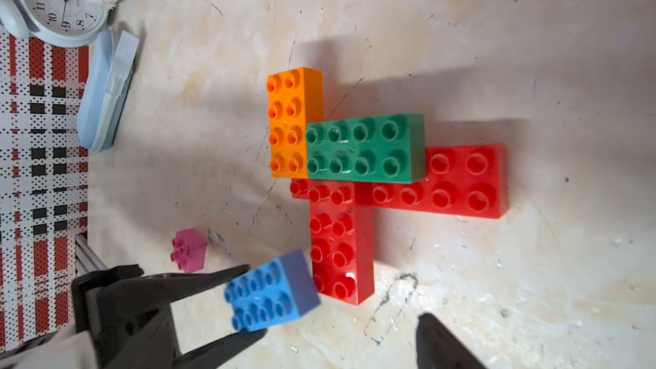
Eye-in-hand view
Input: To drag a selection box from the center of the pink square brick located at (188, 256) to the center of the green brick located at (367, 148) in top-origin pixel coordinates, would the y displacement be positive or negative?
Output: negative
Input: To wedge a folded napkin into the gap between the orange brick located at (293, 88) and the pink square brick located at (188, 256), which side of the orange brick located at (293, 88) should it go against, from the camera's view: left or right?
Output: left
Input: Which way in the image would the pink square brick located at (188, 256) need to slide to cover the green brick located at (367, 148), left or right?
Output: right
